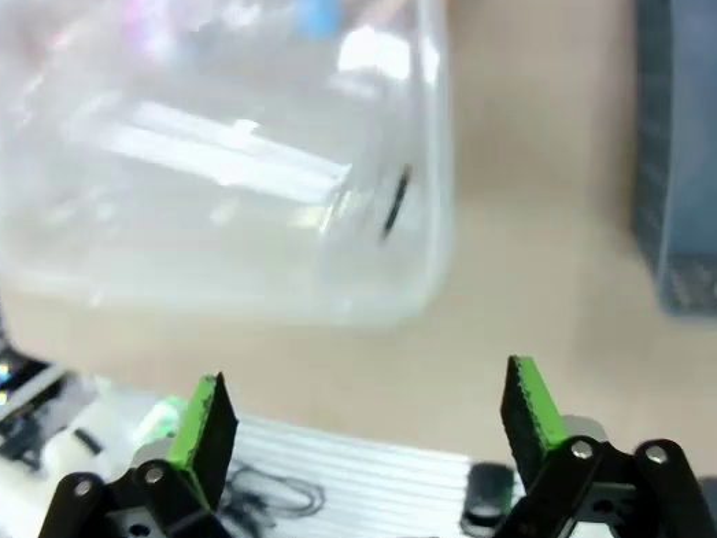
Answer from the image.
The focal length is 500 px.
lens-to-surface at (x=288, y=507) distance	870 mm
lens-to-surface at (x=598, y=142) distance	379 mm
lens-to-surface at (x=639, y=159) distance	363 mm
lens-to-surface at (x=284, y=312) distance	530 mm
